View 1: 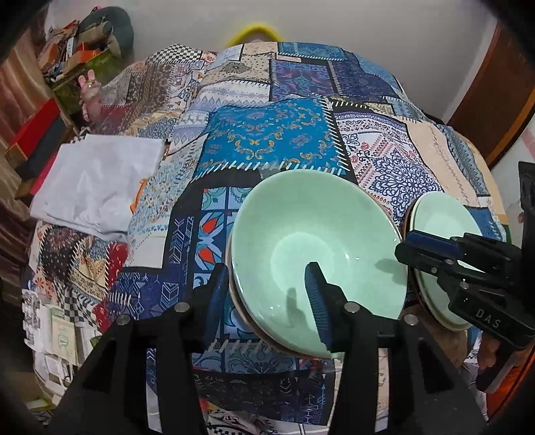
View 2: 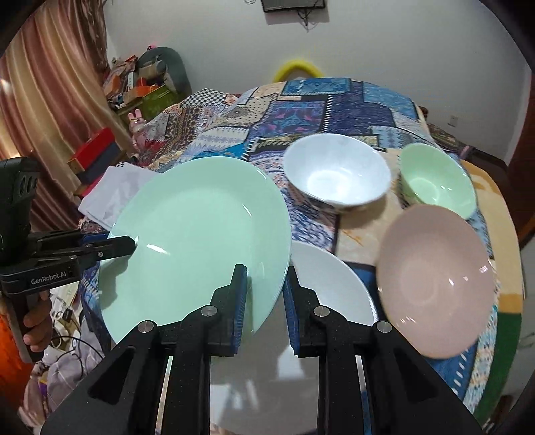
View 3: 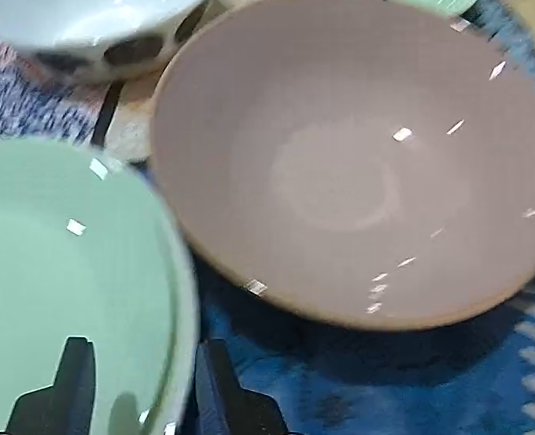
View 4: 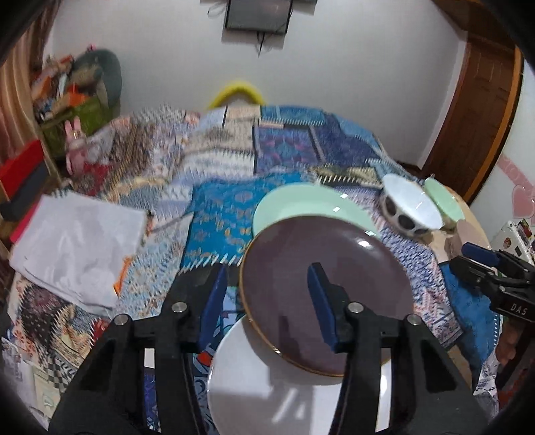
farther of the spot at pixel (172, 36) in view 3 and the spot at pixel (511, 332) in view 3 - The spot at pixel (172, 36) in view 3
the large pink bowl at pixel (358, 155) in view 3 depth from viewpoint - 22 cm
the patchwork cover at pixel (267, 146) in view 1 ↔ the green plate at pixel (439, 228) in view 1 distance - 27 cm
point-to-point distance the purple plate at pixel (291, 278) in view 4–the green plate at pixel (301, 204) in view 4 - 15 cm
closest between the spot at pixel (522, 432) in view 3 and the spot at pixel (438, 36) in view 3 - The spot at pixel (522, 432) in view 3
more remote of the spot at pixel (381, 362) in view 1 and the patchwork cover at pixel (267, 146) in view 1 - The patchwork cover at pixel (267, 146) in view 1
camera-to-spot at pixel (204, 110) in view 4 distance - 131 cm
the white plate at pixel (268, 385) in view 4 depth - 13 cm
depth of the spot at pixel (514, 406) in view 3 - 15 cm
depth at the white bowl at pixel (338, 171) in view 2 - 29 cm
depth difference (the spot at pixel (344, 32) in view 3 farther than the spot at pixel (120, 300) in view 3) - 5 cm
